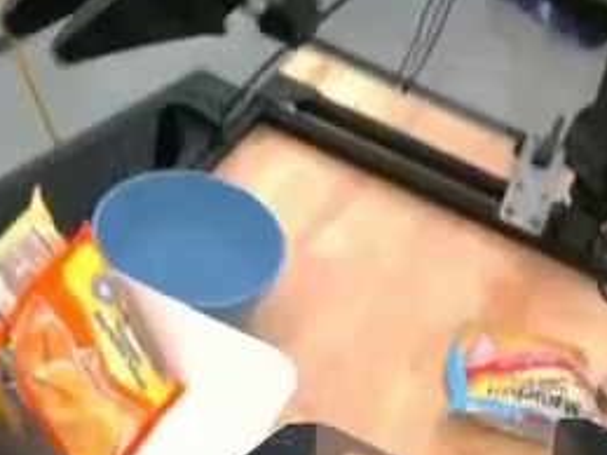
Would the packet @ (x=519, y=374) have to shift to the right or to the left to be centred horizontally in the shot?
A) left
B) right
A
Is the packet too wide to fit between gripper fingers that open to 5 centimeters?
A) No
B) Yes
B
